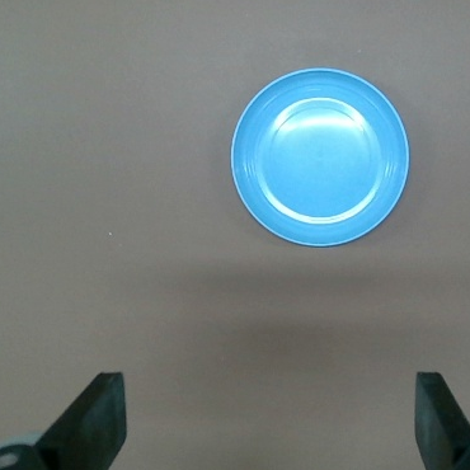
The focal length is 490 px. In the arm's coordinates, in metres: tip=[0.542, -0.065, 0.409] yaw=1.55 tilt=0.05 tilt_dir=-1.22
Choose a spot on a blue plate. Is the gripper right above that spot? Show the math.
Blue plate: at (319, 147)
Going straight down, the gripper lands at: (309, 214)
Gap right in the picture ≈ 0.012 m
Gap up in the picture ≈ 0.075 m
Picture right, in the arm's axes = (cos(yaw), sin(yaw)) = (cos(1.55), sin(1.55)) = (0.021, 1.000)
Picture up, in the arm's axes = (-sin(yaw), cos(yaw)) = (-1.000, 0.021)
Move = gap right * picture right + gap up * picture up = 0.012 * (0.021, 1.000) + 0.075 * (-1.000, 0.021) = (-0.075, 0.014) m
New position = tip + move = (0.542, -0.065) + (-0.075, 0.014) = (0.467, -0.051) m
Distance to move = sqrt((-0.075)^2 + 0.014^2) = 0.076 m
Lined up (within 0.02 m)? 0.076 >= 0.02, so no
